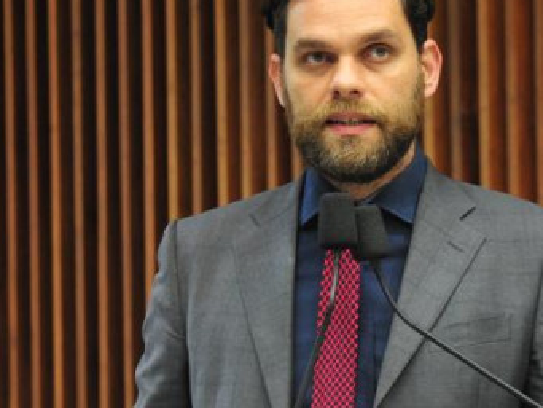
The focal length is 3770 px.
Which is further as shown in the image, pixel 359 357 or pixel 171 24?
pixel 171 24

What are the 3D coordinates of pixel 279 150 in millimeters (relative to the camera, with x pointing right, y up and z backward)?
(19, 126, -8904)

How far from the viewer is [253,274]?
16.1 ft

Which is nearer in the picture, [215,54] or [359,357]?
[359,357]

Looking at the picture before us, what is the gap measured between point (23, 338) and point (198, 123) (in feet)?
3.12

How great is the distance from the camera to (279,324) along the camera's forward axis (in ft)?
15.7

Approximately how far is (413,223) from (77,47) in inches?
190

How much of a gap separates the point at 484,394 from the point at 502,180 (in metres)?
3.42

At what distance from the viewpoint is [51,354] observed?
9741 millimetres

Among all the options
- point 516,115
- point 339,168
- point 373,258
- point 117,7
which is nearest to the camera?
point 373,258

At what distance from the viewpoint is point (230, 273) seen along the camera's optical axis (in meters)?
4.96

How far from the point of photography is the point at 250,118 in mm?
8983

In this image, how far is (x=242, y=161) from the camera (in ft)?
29.7

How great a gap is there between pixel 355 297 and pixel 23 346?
5.14 m

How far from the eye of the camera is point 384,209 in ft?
16.1

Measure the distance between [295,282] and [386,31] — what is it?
1.17ft

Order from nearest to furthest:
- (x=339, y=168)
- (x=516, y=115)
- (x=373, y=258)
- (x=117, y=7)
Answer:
1. (x=373, y=258)
2. (x=339, y=168)
3. (x=516, y=115)
4. (x=117, y=7)

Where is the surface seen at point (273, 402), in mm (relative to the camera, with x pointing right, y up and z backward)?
(2, -244, -4643)

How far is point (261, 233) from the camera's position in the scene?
198 inches

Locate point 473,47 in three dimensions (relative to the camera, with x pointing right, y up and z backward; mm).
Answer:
(442, 343, -8235)

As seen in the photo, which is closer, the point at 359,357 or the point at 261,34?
the point at 359,357

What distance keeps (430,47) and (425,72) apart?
1.6 inches

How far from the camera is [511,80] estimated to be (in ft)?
26.4
